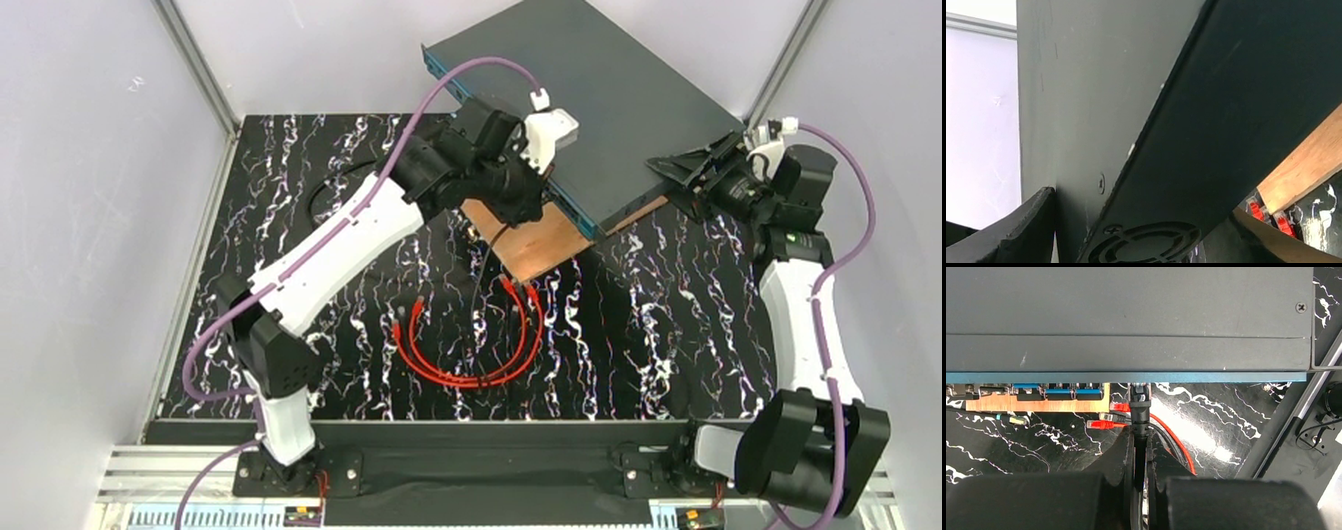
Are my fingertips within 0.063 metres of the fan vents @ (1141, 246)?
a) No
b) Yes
b) Yes

